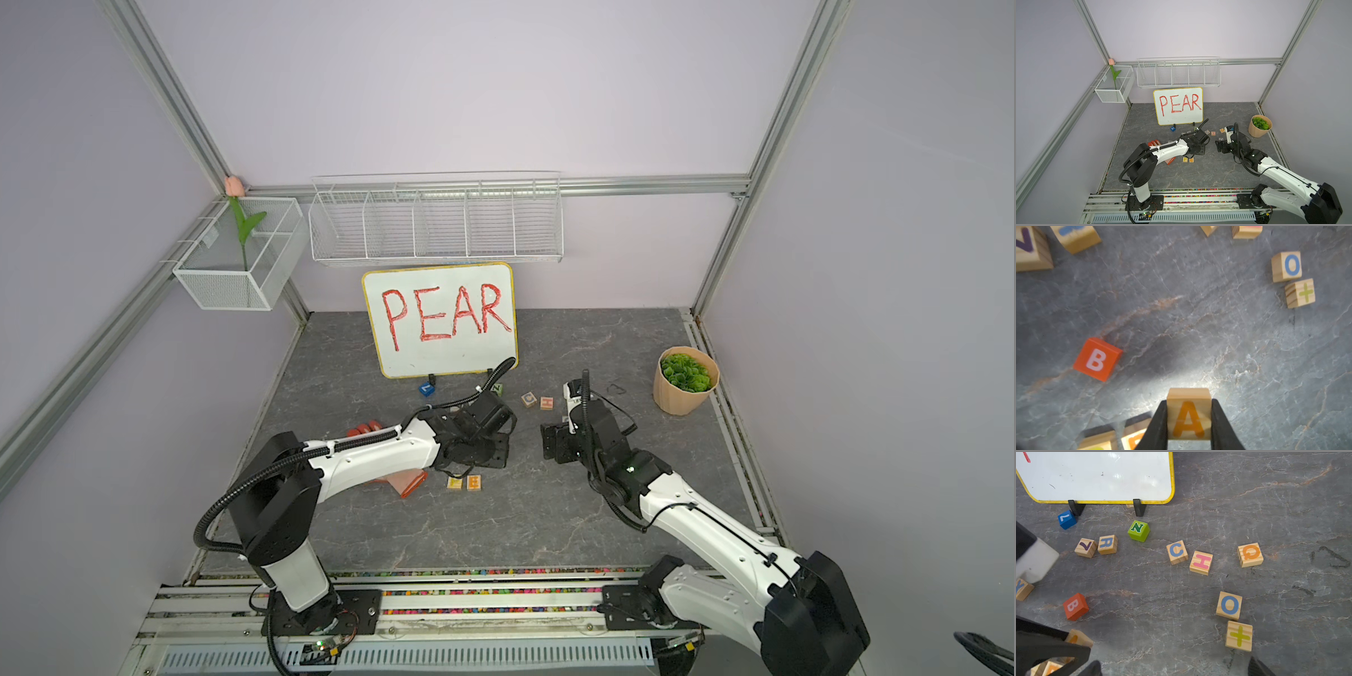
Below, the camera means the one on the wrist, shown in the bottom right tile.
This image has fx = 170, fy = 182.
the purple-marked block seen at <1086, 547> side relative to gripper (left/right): left
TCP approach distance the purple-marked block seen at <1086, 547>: 23.9 cm
